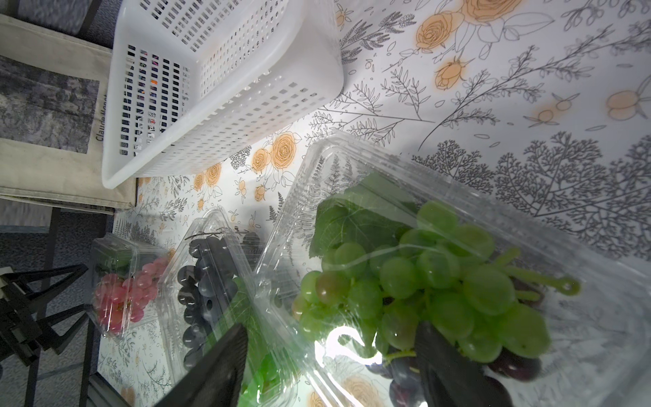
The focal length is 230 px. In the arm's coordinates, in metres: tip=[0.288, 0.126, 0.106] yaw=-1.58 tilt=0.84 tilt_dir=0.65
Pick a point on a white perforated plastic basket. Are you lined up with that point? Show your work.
White perforated plastic basket: pixel (222, 68)
Going straight down, the gripper lands at: (359, 318)
Error right in the picture ~ -0.260 m
Error up in the picture ~ 0.286 m
Picture right, in the arm's axes = (cos(yaw), sin(yaw)) = (cos(-1.58), sin(-1.58)) = (-0.009, -1.000)
Picture up, in the arm's axes = (-sin(yaw), cos(yaw)) = (1.000, -0.009)
Move = error right * picture right + error up * picture up = -0.260 * (-0.009, -1.000) + 0.286 * (1.000, -0.009) = (0.288, 0.257) m
Goal = tip + move = (0.288, 0.126) + (0.288, 0.257) = (0.576, 0.383) m
Distance to move = sqrt(0.288**2 + 0.257**2) = 0.386 m
Lined up (within 0.02 m)? 0.386 >= 0.02, so no
